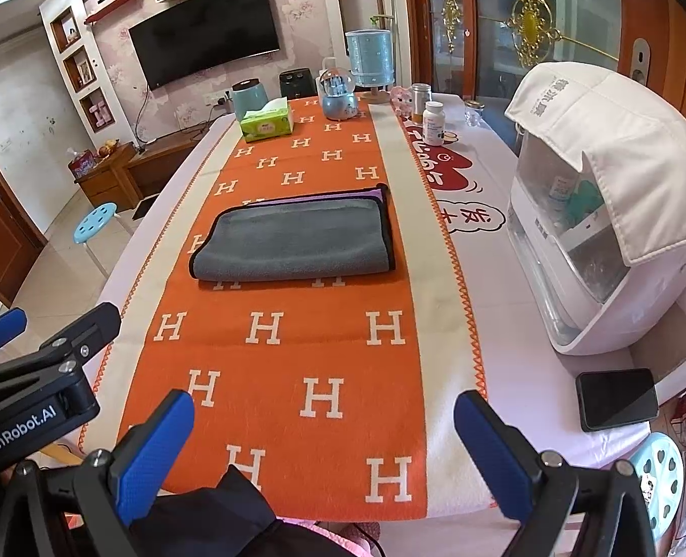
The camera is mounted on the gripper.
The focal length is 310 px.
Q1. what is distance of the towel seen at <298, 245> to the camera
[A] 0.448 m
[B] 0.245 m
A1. A

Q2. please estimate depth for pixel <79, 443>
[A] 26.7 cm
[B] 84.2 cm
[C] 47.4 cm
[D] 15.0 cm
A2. A

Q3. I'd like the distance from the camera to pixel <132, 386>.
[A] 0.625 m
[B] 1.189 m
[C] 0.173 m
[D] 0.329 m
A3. D

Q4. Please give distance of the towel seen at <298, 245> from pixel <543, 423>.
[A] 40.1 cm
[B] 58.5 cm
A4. A

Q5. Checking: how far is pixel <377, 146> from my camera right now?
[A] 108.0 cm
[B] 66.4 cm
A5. B

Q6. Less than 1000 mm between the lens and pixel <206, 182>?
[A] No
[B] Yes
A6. B

